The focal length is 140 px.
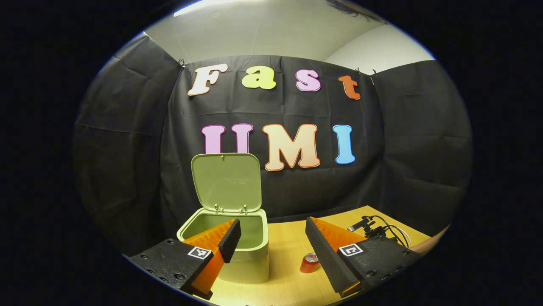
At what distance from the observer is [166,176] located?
665 millimetres

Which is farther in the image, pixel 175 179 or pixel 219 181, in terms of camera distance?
pixel 175 179

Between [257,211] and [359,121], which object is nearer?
[257,211]

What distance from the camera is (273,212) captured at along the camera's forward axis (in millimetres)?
766

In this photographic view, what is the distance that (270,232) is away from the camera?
57.0 centimetres

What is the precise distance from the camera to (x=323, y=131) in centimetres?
76.7

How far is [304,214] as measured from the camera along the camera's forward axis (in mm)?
793

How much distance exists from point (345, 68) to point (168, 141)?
4.974 ft

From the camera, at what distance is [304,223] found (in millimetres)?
628

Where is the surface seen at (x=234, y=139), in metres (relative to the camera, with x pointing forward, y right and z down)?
(0.716, -0.205, -0.095)

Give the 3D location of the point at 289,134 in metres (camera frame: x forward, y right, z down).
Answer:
(0.750, 0.103, -0.134)

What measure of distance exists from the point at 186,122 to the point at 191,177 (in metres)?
0.391

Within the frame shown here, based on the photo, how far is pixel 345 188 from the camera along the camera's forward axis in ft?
2.580

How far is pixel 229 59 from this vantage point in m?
0.724

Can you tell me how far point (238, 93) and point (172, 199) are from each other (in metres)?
0.912

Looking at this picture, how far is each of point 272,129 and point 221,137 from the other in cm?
29.1

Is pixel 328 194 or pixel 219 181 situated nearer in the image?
pixel 219 181

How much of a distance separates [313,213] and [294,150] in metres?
0.510

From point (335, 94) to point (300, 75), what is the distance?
0.292m

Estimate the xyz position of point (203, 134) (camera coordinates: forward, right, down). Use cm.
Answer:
(70.2, -39.3, -13.7)

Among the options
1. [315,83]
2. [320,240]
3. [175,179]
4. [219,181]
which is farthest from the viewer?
[315,83]

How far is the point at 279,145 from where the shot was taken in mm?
741

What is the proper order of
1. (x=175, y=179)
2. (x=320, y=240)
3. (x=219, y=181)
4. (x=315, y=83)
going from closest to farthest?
(x=320, y=240) → (x=219, y=181) → (x=175, y=179) → (x=315, y=83)
